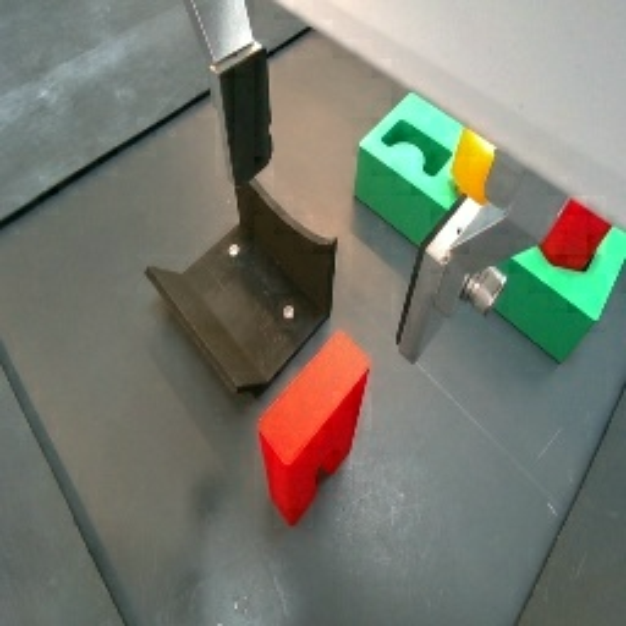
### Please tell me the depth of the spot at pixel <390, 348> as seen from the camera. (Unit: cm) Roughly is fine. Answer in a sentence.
The depth at the spot at pixel <390, 348> is 33cm.

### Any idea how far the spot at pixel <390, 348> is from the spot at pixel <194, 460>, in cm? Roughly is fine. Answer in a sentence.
The real-world distance between the spot at pixel <390, 348> and the spot at pixel <194, 460> is approximately 17cm.

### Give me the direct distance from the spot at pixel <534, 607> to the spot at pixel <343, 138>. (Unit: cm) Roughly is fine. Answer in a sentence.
The direct distance between the spot at pixel <534, 607> and the spot at pixel <343, 138> works out to 38cm.

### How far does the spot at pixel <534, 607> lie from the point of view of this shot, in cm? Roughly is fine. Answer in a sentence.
The spot at pixel <534, 607> has a depth from the camera of 24cm.

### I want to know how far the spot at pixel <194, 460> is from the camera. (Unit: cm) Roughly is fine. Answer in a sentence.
From where the picture was taken, the spot at pixel <194, 460> is about 29cm away.

